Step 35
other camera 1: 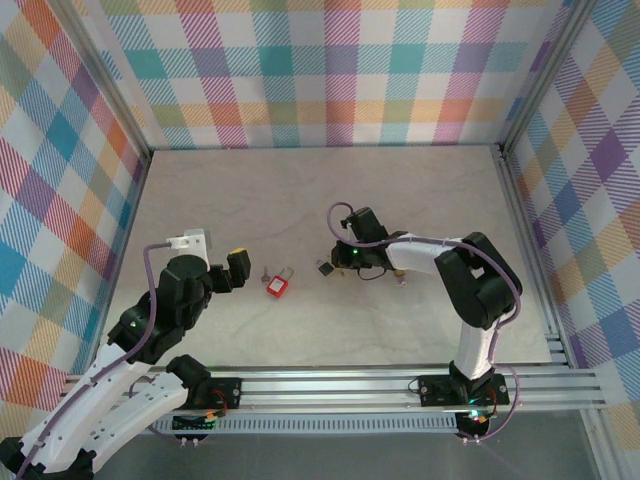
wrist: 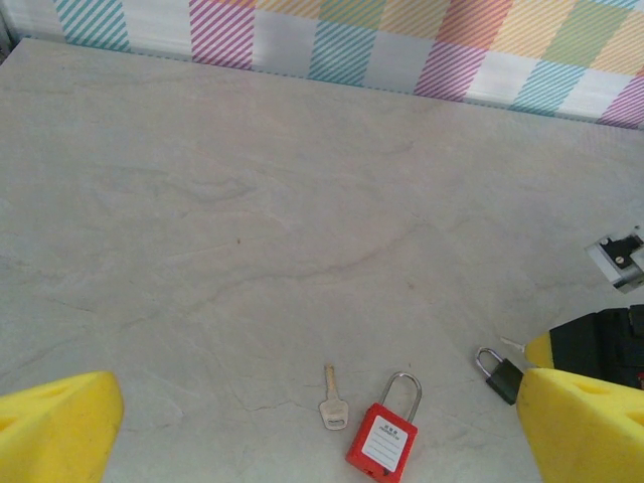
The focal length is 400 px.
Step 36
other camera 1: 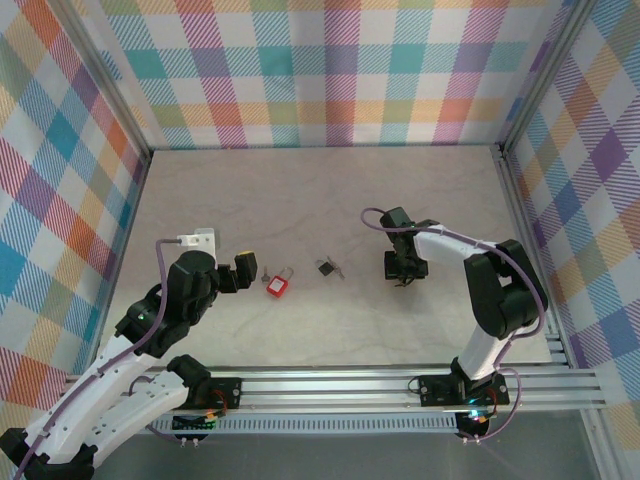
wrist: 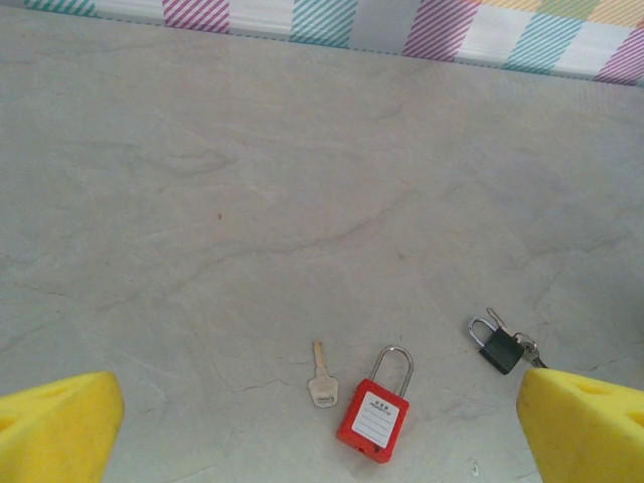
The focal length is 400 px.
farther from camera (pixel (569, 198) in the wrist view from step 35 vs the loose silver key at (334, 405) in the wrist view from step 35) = Pixel (569, 198) in the wrist view from step 35.
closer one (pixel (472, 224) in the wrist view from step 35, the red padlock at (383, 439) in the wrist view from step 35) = The red padlock at (383, 439) in the wrist view from step 35.
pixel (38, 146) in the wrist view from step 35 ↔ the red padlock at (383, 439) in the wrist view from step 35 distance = 0.45 metres.
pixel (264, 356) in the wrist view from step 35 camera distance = 0.33 metres.
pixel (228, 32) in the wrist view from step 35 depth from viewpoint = 0.56 metres.
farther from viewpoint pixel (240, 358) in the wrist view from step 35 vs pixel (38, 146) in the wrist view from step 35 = Pixel (38, 146) in the wrist view from step 35.
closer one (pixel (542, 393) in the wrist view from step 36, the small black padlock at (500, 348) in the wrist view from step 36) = Pixel (542, 393) in the wrist view from step 36.
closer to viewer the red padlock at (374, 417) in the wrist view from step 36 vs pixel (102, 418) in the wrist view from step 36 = Pixel (102, 418) in the wrist view from step 36.
